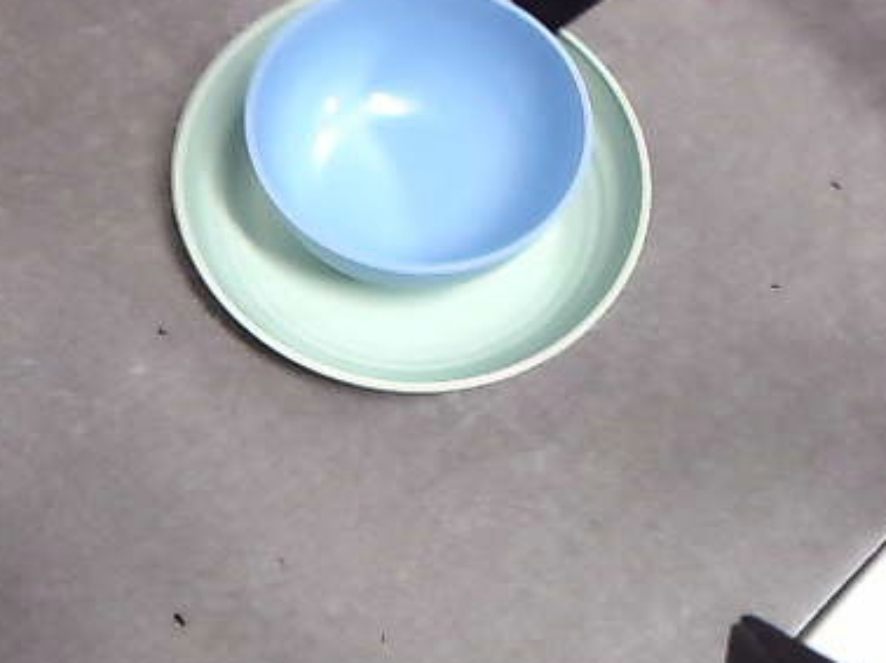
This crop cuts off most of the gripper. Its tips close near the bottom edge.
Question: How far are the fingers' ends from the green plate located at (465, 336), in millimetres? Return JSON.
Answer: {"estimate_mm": 336}

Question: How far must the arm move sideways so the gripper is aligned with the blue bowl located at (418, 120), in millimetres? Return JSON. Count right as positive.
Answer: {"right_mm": 35}

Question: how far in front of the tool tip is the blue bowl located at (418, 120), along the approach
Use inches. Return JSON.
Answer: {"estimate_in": 15.3}

